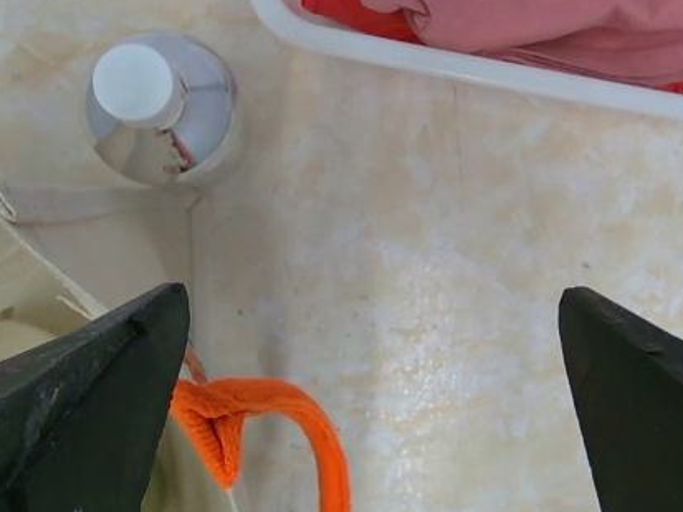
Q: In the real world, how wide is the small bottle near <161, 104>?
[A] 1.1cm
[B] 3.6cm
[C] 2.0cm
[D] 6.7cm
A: D
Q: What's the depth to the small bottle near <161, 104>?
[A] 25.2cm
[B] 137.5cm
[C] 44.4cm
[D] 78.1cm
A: A
